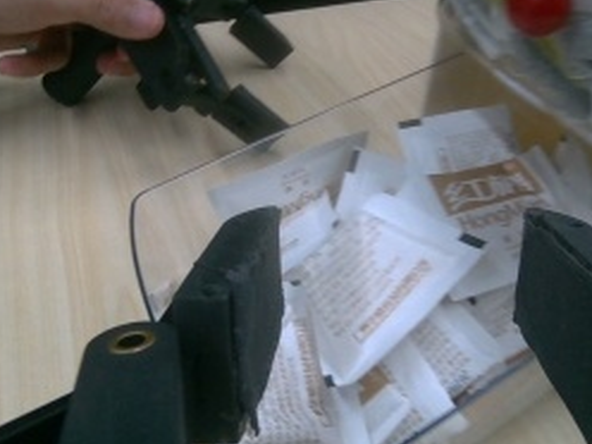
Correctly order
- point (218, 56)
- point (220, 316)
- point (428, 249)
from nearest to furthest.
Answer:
point (220, 316), point (428, 249), point (218, 56)

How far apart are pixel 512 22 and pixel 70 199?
8.96 inches

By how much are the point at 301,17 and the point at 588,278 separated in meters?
0.395

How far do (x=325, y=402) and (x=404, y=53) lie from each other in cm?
30.5

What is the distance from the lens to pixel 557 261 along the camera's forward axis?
0.083 metres

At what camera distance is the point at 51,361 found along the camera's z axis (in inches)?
8.47

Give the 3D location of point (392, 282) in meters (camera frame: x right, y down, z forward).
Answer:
(0.032, 0.020, 0.167)

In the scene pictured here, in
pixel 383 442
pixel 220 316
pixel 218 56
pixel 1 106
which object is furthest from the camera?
pixel 218 56

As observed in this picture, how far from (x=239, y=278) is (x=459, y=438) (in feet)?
0.389

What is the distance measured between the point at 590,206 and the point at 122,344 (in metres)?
0.174

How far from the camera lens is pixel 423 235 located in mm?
176

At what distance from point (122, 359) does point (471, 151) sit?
0.173 metres

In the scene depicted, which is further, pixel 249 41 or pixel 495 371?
pixel 249 41

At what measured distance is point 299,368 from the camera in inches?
6.27

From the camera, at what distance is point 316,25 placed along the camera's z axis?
1.367 ft

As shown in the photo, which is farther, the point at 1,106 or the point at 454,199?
the point at 1,106

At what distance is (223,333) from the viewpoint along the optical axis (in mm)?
73

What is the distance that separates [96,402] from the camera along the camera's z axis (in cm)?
5.9

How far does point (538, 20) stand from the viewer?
0.425 ft

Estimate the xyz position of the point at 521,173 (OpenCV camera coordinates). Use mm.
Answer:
(88, -19, 194)

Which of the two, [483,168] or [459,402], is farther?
[483,168]

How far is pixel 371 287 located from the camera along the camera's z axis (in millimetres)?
167

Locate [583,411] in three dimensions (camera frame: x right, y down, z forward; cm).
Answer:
(4.3, 2.9, 7.4)
